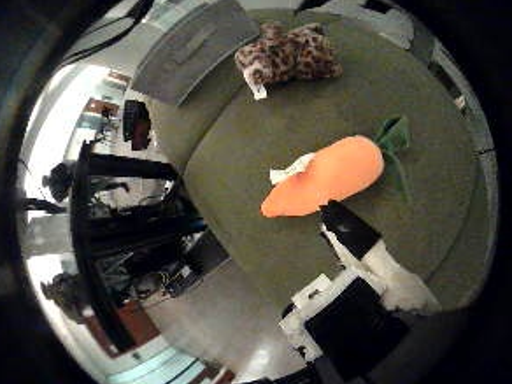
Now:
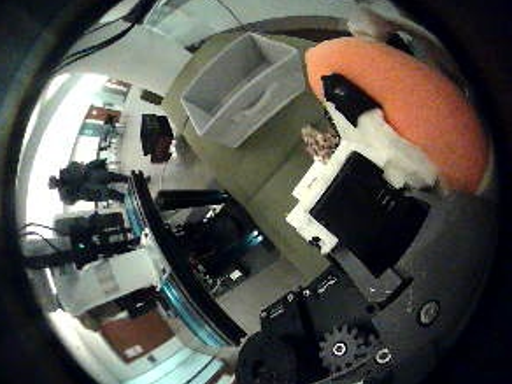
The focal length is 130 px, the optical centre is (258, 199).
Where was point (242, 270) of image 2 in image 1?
[193, 267]
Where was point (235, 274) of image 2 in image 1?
[185, 271]
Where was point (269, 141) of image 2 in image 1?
[210, 91]
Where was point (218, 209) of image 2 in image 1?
[169, 189]
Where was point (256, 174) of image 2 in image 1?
[192, 131]
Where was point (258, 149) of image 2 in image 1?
[198, 103]
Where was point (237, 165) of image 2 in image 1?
[177, 127]
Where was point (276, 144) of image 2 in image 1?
[217, 92]
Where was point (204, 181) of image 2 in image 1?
hidden
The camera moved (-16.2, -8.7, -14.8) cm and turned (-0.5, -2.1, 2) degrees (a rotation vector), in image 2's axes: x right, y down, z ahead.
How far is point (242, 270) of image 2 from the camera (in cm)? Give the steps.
In image 1: (193, 267)
Lens distortion: too large to triangulate
Estimated depth ≈ 63.0 cm
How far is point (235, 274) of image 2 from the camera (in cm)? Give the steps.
In image 1: (185, 271)
Lens distortion: too large to triangulate
Estimated depth ≈ 62.6 cm
